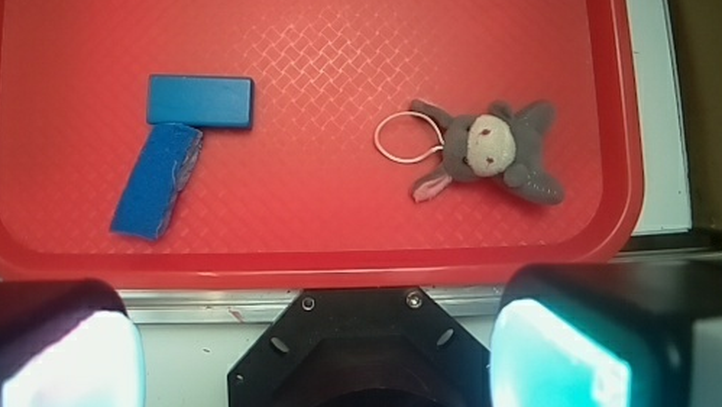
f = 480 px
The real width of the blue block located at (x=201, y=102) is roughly 0.031 m.
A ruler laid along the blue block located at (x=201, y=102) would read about 0.065 m.
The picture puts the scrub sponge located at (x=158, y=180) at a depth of 0.282 m.
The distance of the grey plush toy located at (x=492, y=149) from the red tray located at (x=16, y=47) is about 0.307 m.
